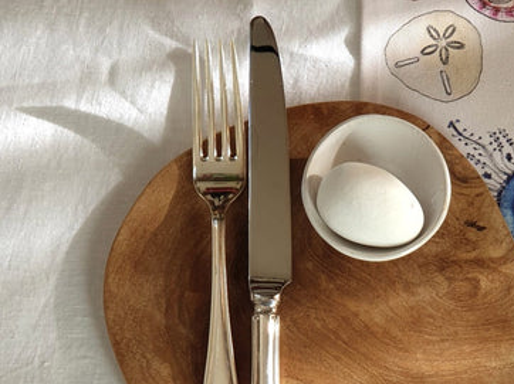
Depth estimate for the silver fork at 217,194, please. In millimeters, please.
679 mm

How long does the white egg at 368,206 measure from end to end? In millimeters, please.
54 mm

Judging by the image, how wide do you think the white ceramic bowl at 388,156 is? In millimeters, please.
74 mm

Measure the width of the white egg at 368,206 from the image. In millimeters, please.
38 mm

